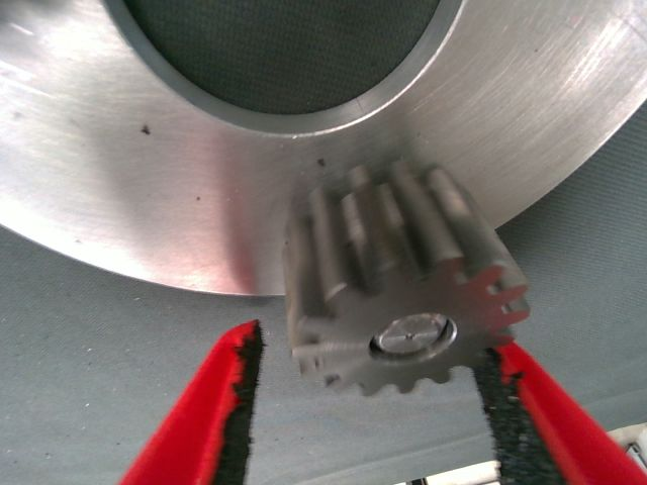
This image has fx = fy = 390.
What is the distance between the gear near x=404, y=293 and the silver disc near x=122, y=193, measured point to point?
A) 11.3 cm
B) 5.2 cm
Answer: B
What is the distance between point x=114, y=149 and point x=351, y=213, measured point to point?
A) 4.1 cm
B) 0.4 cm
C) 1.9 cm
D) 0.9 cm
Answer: A
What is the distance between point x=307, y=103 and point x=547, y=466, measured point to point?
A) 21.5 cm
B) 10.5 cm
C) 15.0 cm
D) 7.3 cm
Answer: D
